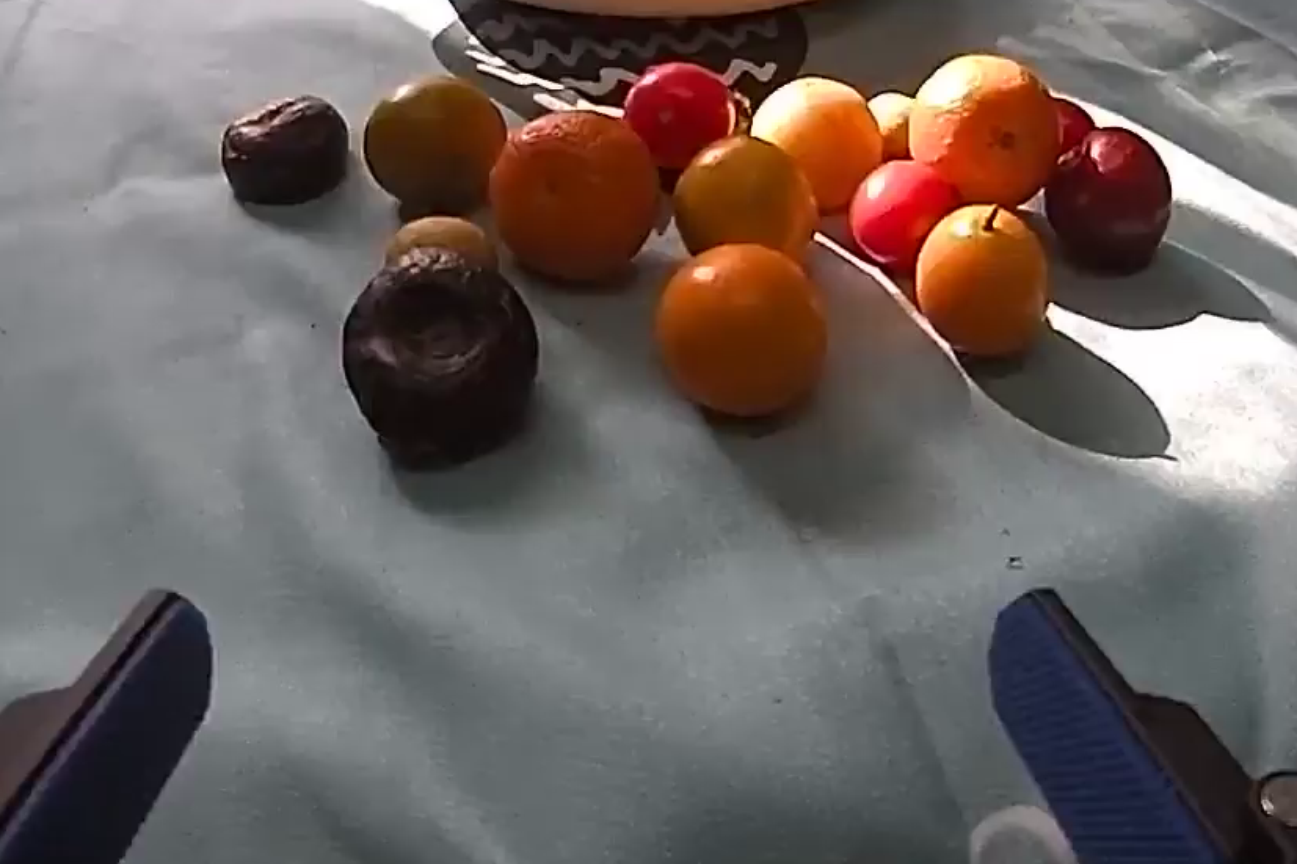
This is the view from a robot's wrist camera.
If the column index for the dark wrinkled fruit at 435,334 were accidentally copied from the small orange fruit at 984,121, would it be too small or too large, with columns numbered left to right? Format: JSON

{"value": "too large"}

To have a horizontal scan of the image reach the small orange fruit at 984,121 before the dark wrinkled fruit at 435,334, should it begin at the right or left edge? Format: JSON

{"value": "right"}

